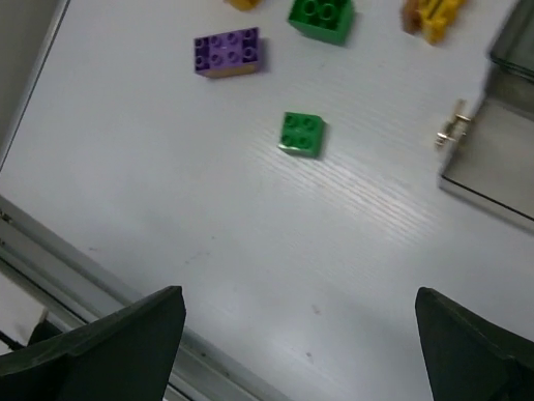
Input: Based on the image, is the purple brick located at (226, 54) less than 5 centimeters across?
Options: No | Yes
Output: Yes
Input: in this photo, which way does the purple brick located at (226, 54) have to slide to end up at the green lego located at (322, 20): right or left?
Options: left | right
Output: right
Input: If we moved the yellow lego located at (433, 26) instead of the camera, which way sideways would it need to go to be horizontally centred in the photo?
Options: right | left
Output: left
